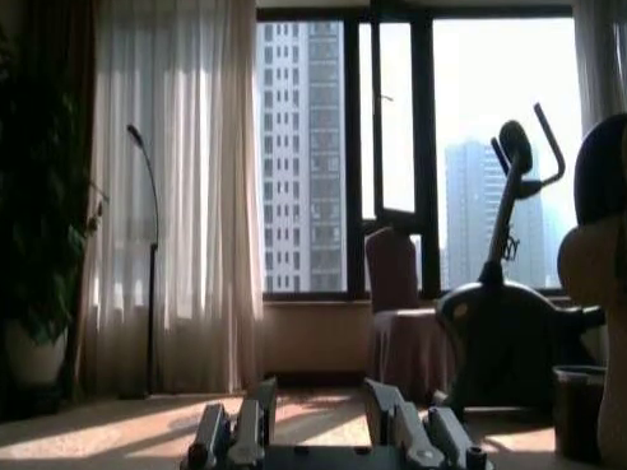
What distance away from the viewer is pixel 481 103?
3.512 m

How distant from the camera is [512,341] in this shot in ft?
7.604

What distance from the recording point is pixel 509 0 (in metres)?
3.542

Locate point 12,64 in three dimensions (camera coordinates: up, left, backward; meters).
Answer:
(0.752, 1.773, -2.406)

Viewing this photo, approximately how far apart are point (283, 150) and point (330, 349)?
4.114ft

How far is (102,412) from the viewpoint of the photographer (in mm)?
2273

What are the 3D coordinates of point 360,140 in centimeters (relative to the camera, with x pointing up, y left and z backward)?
(57.5, -37.6, -343.8)

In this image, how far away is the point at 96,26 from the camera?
10.391ft

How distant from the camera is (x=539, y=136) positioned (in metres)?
3.452

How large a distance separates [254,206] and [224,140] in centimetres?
44.2

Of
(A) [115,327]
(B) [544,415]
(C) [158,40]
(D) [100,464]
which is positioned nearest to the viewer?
(D) [100,464]

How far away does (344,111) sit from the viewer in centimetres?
345.3

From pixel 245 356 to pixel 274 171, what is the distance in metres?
1.137

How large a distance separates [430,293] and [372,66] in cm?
144.8

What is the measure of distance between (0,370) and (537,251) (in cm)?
385.4

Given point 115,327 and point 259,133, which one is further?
point 259,133

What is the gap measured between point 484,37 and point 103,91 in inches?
121.66

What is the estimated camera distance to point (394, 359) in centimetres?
257.4

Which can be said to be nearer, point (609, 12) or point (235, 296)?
point (235, 296)

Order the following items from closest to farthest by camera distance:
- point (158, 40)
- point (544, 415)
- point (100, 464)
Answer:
1. point (100, 464)
2. point (544, 415)
3. point (158, 40)

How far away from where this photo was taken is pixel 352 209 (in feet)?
11.060

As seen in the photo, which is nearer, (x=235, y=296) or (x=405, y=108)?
(x=235, y=296)

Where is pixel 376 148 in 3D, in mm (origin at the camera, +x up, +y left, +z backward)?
(517, -501, -3369)
